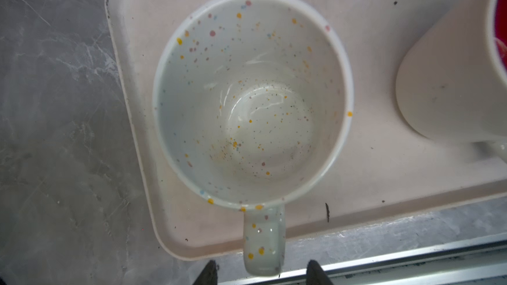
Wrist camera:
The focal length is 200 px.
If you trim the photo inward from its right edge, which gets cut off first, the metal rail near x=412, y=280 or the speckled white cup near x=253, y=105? the metal rail
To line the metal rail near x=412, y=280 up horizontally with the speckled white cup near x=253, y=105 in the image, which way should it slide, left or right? left
